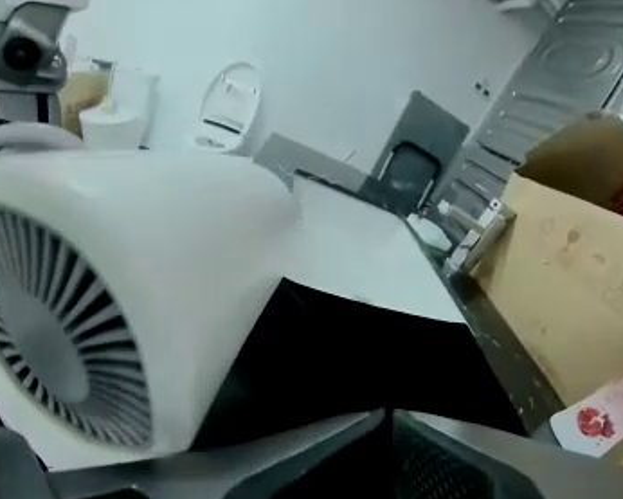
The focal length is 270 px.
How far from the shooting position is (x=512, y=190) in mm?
455

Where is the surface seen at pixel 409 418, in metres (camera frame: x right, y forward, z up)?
(0.033, 0.085, -0.063)

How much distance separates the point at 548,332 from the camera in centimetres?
30.2

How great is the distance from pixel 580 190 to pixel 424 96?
1.922 metres

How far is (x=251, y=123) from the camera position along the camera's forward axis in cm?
215.3

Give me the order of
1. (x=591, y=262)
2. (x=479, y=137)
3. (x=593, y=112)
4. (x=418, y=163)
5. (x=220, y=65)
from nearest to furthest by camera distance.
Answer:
(x=591, y=262)
(x=593, y=112)
(x=479, y=137)
(x=220, y=65)
(x=418, y=163)

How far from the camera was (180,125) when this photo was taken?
2.145m

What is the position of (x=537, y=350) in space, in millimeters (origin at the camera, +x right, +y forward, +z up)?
(356, 316, -161)

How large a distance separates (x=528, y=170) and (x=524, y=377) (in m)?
0.446

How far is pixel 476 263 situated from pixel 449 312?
186 mm

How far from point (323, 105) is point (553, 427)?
2.356m

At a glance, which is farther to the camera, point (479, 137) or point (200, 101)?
point (200, 101)

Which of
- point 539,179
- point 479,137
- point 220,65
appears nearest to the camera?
point 539,179

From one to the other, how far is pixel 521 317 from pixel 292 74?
226.3 centimetres

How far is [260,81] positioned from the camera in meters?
2.027

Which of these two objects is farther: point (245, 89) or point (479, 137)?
point (245, 89)

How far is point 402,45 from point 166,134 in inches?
77.79

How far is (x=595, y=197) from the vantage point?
468 mm

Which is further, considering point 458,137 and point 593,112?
point 458,137

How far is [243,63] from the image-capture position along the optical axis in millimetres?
1963

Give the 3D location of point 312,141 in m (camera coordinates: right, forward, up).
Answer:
(-0.019, 2.238, 0.886)

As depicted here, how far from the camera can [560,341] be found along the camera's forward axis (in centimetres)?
27.5

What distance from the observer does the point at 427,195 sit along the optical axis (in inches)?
93.94
